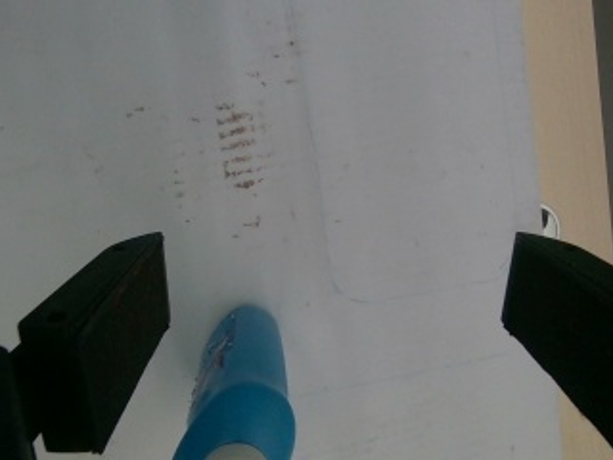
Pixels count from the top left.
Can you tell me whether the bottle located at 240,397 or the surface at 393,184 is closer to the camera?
the bottle located at 240,397
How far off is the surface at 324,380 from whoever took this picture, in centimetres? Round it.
approx. 37 centimetres
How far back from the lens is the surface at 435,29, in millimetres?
approx. 365 millimetres
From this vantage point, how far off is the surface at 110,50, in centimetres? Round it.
approx. 33 centimetres
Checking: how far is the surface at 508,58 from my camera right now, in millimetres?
approx. 376 millimetres
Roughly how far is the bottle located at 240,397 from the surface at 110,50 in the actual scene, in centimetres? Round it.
approx. 29 centimetres
